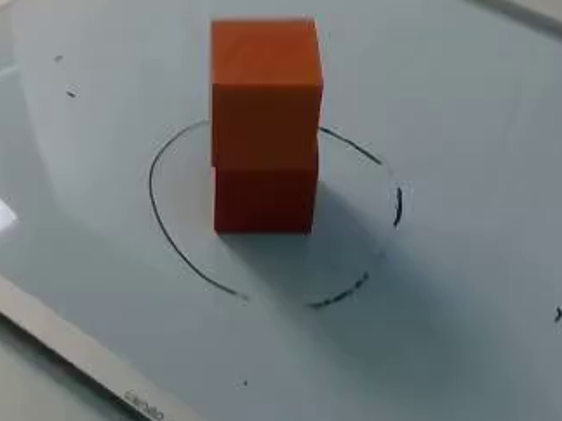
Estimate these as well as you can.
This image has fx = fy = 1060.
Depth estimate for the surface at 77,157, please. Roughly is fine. About 0.58 m.
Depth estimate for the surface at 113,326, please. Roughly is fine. About 0.50 m.
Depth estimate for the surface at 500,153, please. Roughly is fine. About 0.61 m.
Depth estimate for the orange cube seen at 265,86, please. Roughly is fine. About 0.47 m.
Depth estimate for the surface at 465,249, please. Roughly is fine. About 0.55 m.
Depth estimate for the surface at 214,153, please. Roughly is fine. About 0.50 m.
